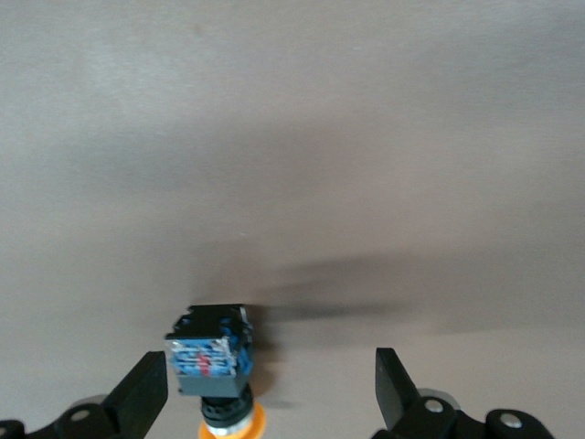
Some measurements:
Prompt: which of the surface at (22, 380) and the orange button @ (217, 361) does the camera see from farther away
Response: The surface at (22, 380).

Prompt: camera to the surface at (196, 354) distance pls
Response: 6.5 inches.

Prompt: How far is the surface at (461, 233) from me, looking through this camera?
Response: 6.1 inches.

